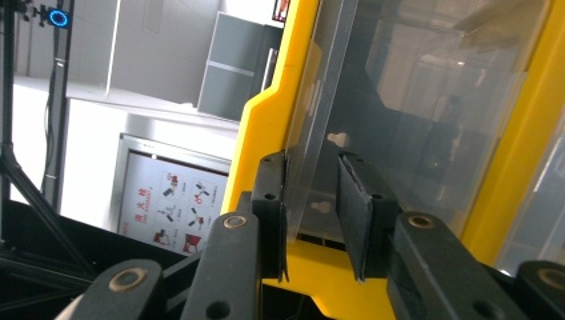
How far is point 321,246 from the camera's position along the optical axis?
0.353 ft

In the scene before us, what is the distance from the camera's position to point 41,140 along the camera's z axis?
51.38 inches

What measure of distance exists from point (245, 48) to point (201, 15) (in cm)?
96.6

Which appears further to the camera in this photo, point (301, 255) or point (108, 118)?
point (108, 118)

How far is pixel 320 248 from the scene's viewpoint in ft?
0.341

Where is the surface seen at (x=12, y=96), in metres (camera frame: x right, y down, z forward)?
(-0.984, -0.231, 1.045)

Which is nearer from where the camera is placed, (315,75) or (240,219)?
(240,219)

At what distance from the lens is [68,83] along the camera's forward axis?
151.0 cm

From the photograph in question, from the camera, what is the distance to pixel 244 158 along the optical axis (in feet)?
0.353

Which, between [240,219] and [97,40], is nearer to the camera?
[240,219]

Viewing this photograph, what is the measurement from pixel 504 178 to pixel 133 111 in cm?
150.5

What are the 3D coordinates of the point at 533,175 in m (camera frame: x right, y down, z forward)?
(0.094, 0.006, 0.108)

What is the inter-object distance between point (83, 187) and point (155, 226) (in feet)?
1.272

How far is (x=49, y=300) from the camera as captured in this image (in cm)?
108.4

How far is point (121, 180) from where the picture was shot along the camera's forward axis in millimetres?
1343

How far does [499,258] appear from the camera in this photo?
9.7 centimetres

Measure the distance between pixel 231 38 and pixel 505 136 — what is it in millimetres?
1925

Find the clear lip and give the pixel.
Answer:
(325, 100)
